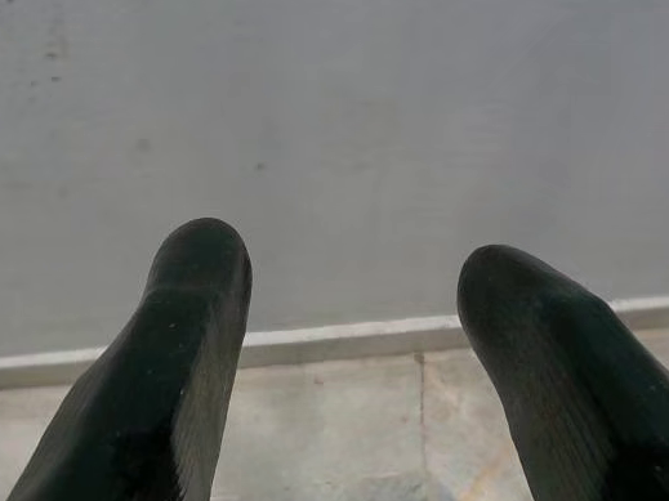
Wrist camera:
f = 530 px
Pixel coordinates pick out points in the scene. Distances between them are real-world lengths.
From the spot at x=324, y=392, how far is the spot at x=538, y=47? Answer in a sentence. In the real scene, the spot at x=324, y=392 and the spot at x=538, y=47 are separated by 55.1 centimeters, point to point.
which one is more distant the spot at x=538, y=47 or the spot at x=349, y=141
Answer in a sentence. Measured from the camera, the farther of the spot at x=538, y=47 and the spot at x=349, y=141 is the spot at x=349, y=141.
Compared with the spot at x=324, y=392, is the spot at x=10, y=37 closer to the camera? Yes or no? Yes.
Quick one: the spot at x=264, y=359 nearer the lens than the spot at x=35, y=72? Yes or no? No.
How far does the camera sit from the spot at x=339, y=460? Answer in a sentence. In camera coordinates, the spot at x=339, y=460 has a depth of 73.1 centimeters.
